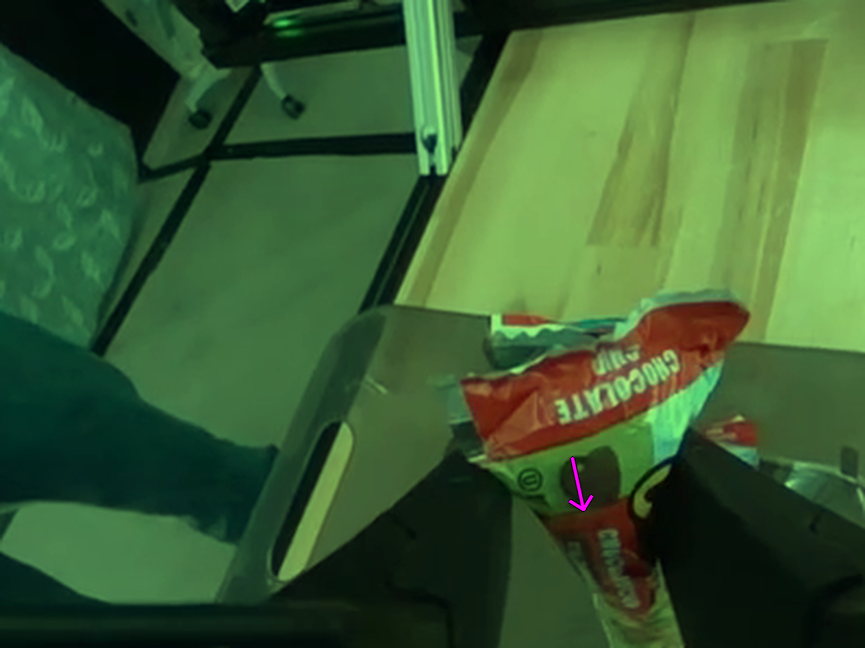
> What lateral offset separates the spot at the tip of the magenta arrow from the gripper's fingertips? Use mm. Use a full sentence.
Lining my fingers up with the spot at the tip of the magenta arrow takes a sideways move of 3 mm left.
